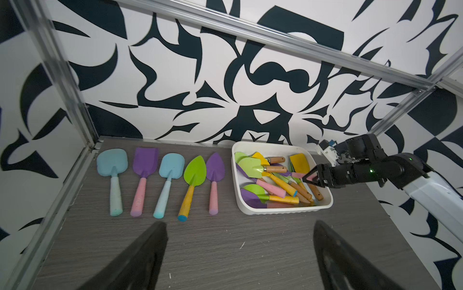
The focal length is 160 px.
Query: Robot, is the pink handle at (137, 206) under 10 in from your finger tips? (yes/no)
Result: No.
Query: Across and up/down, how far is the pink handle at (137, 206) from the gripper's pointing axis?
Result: 9.9 in to the left and 9.4 in down.
